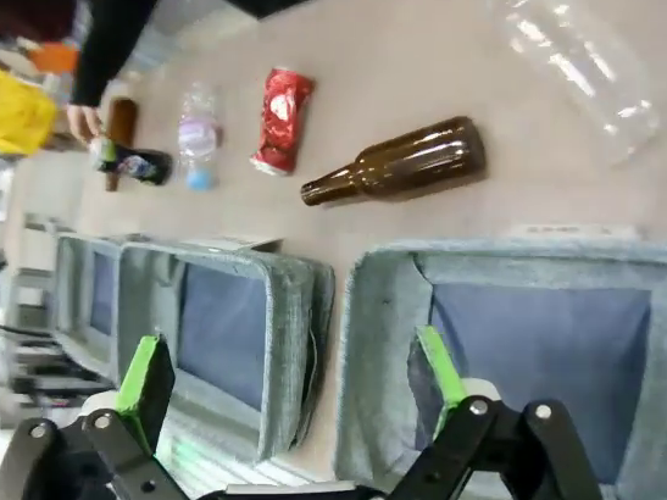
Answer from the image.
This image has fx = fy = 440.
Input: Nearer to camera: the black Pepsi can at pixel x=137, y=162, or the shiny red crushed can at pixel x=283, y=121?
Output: The shiny red crushed can.
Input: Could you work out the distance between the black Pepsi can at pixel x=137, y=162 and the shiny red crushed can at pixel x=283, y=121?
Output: 29.9 centimetres.
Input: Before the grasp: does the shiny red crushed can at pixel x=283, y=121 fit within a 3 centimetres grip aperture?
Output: No.
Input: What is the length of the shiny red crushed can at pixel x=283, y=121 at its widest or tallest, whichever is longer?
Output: 12.5 centimetres.
